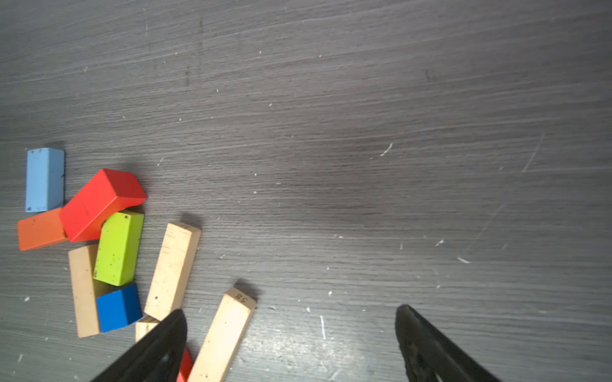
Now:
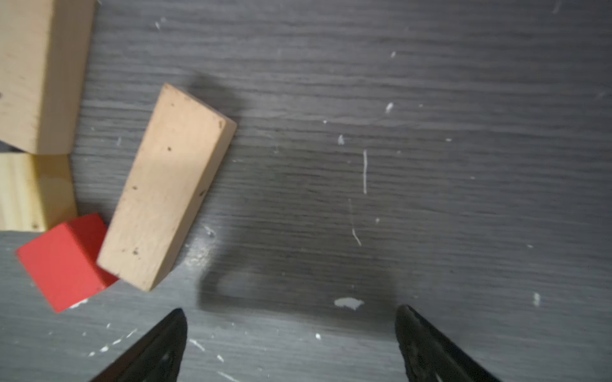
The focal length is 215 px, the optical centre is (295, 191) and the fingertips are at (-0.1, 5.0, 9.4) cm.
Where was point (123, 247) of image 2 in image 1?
[201, 373]
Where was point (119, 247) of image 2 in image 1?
[198, 373]
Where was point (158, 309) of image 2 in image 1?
out of view
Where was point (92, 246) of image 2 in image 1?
[186, 372]
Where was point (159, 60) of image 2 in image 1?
[221, 272]
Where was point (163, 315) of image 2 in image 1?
out of view
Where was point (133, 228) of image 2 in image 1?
[206, 364]
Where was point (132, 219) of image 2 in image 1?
[206, 359]
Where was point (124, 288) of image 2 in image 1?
out of view
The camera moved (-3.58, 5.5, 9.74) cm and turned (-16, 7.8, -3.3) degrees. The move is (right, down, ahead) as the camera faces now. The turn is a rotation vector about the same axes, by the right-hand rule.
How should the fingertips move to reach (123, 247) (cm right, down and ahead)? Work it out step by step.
Same point in image 1: (201, 373)
Lens distortion: small
Corrected for the turn = (201, 373) rotated by (16, -7.8, 3.3) degrees = (175, 290)
Shift in x = 175 - 123 = 52 px
Pixels from centre = 175 - 295 = -120 px
Depth = (focal length · move right - pixels from centre · move ahead) / shift = (215 · (-3.58) - (-120) · 9.74) / 52 = (-769.7 - (-1168.8)) / 52 = 399.1 / 52 = 7.7 cm
Right of the camera = (x - centre x) · depth / focal length = (123 - 295) · 7.7 / 215 = -6.2 cm
Down from the camera = (y - centre y) · depth / focal length = (247 - 191) · 7.7 / 215 = 2.0 cm
From the fingertips = (right, down, depth) - fingertips = (-6.2, 2.0, 7.7) - (-0.1, 5.0, 9.4) = (-6.1, -3.0, -1.7) cm
Between the fingers? no
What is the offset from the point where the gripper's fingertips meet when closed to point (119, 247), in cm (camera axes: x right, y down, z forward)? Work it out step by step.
Same point in image 1: (198, 373)
Lens distortion: small
Corrected for the turn = (198, 373) rotated by (16, -7.8, 3.3) degrees = (173, 290)
Shift in x = 173 - 119 = 54 px
Pixels from centre = 173 - 295 = -122 px
Depth = (focal length · move right - pixels from centre · move ahead) / shift = (215 · (-3.58) - (-122) · 9.74) / 54 = (-769.7 - (-1188.28)) / 54 = 418.58 / 54 = 7.8 cm
Right of the camera = (x - centre x) · depth / focal length = (119 - 295) · 7.8 / 215 = -6.4 cm
Down from the camera = (y - centre y) · depth / focal length = (247 - 191) · 7.8 / 215 = 2.0 cm
From the fingertips = (right, down, depth) - fingertips = (-6.4, 2.0, 7.8) - (-0.1, 5.0, 9.4) = (-6.3, -3.0, -1.6) cm
Between the fingers? no
